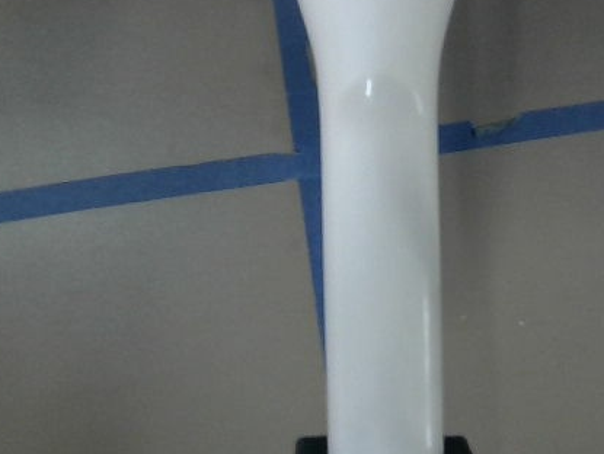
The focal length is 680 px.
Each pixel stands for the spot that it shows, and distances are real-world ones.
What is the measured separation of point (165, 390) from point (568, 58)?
0.18 m

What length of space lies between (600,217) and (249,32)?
0.453 ft

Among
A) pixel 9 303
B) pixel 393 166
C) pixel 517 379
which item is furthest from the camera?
pixel 517 379

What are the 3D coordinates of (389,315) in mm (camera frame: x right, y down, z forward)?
(17, 17, 129)

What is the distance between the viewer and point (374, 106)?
5.06 inches

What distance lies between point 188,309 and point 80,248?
0.04m

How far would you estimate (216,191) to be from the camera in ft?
0.72

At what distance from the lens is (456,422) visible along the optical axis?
0.26m

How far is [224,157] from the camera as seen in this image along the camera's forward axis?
8.55 inches

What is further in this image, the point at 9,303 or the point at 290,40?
the point at 9,303

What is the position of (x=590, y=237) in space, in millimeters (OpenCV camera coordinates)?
(104, 4, 240)

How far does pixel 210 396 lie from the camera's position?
0.25 metres

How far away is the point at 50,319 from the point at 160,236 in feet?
0.16

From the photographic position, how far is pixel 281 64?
0.21 meters

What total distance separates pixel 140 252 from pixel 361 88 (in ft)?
0.40

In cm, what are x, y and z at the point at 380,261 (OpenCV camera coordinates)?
(1.5, 0.7, 12.9)

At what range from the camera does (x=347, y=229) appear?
0.431ft

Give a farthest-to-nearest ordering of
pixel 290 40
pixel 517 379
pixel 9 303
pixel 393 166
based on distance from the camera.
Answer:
pixel 517 379
pixel 9 303
pixel 290 40
pixel 393 166

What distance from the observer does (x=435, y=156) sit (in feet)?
0.44

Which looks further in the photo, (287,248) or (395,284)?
(287,248)

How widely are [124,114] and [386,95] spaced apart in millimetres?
108

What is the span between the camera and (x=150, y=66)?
205 mm

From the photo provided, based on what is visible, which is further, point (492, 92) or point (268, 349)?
point (268, 349)
